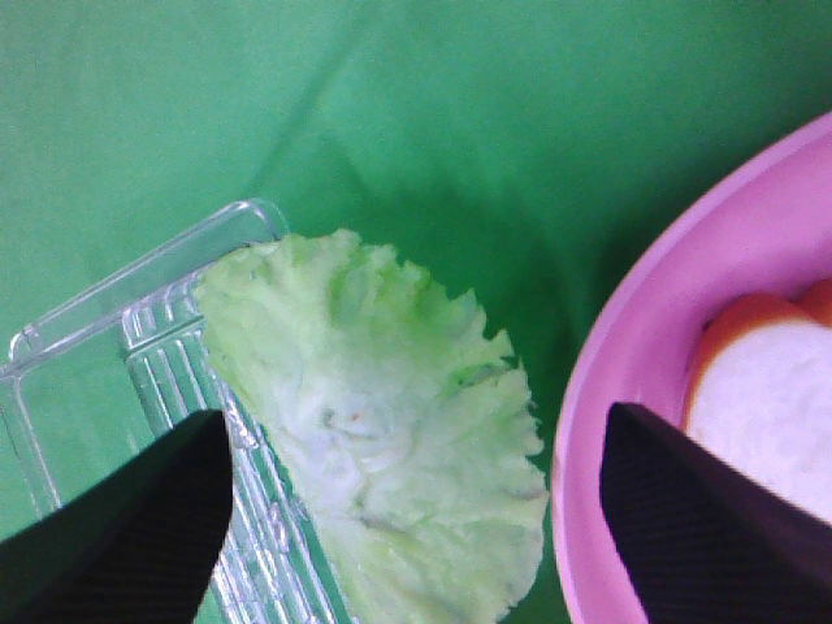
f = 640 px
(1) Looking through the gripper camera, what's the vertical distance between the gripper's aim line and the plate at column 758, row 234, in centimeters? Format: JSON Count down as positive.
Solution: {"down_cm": -3.0}
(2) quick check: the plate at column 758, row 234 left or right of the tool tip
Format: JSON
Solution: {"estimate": "right"}
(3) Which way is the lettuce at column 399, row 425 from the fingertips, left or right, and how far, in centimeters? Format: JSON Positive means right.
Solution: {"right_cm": -0.3}
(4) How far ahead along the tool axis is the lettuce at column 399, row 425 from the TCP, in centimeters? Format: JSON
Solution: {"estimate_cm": 3.2}
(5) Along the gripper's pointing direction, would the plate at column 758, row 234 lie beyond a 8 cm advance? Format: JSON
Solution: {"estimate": false}
